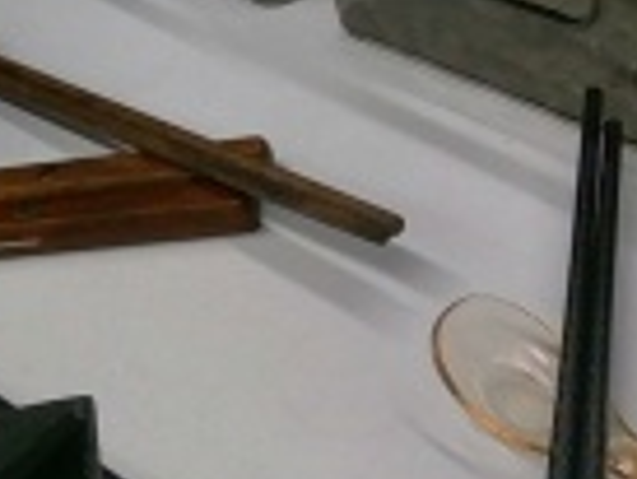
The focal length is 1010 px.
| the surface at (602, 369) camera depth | 18.8cm |
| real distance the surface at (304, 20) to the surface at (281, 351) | 16.0cm |
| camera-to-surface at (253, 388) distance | 22.2cm |
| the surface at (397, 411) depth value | 20.7cm |
